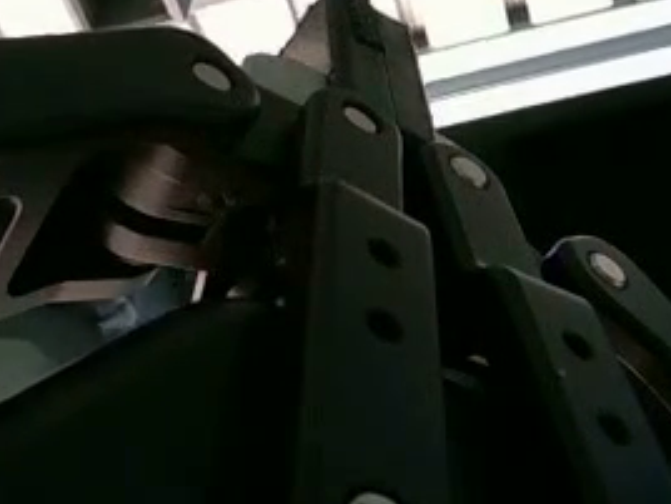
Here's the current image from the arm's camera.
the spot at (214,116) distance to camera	11 cm
